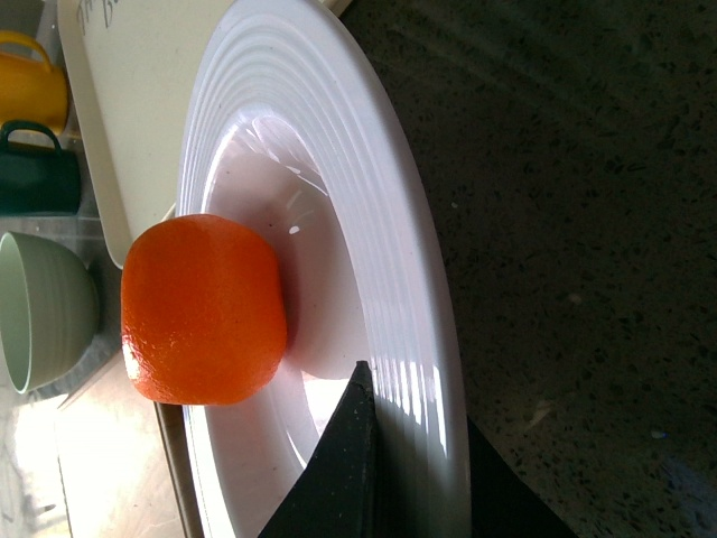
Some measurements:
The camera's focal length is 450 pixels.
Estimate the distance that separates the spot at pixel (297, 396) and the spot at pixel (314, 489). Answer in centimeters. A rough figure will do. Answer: 11
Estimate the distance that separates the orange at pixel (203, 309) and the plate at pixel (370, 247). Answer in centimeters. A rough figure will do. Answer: 8
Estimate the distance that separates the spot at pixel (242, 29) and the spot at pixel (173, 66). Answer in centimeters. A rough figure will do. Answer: 18
